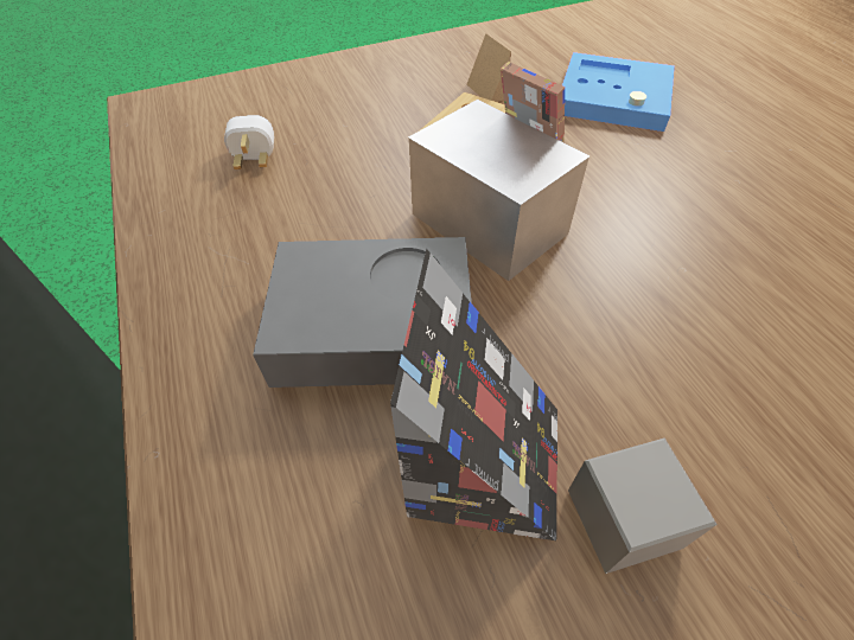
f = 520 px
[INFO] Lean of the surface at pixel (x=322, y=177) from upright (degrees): 90°
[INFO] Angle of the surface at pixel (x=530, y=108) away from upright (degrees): 16°
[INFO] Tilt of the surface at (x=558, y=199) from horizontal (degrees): 90°
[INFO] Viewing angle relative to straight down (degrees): 38°
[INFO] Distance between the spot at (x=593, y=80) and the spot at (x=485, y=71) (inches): 4in
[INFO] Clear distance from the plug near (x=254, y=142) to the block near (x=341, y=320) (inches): 5in
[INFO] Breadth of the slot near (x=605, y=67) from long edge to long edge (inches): 1in
